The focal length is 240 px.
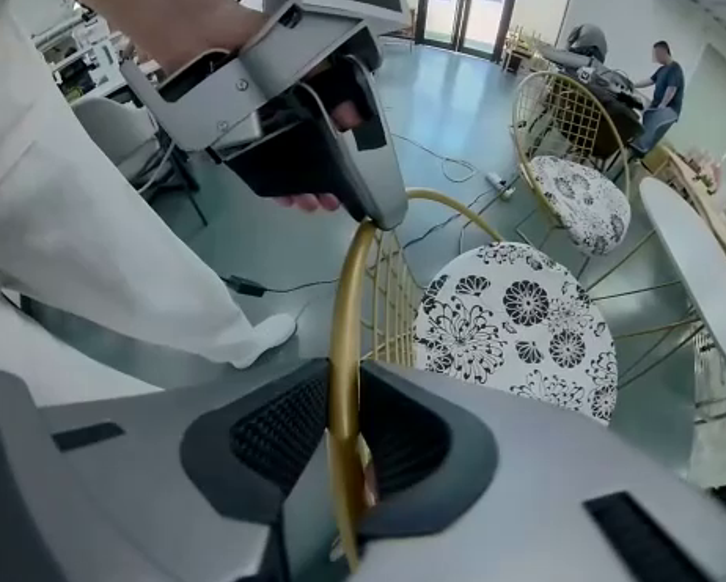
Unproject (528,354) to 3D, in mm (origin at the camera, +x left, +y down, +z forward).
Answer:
(-289, 120, 378)

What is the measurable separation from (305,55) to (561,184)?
783 mm

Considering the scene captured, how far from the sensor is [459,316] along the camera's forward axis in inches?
15.15

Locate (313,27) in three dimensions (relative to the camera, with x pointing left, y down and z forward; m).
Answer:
(0.021, -0.119, 0.067)

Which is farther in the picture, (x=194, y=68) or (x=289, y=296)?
(x=289, y=296)

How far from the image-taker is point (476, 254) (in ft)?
1.303

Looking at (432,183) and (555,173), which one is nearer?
(555,173)

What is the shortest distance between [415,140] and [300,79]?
1.622m

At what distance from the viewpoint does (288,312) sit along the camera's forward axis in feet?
3.205

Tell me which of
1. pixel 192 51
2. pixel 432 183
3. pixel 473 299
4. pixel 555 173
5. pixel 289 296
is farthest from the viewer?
pixel 432 183

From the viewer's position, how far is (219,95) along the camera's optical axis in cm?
7.9

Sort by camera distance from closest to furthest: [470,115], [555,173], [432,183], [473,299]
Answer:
[473,299]
[555,173]
[432,183]
[470,115]

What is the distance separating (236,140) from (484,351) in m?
0.422

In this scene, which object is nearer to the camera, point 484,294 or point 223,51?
point 223,51

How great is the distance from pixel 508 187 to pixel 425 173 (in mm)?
520

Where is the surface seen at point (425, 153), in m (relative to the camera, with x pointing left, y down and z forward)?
(-0.414, -0.867, 1.338)

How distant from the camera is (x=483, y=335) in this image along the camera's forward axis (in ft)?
1.263

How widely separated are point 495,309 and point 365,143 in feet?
1.249

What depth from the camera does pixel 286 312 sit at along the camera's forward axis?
0.975 metres

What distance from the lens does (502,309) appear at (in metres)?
0.397

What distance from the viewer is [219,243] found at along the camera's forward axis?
113.5 centimetres

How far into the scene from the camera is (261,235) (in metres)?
1.137
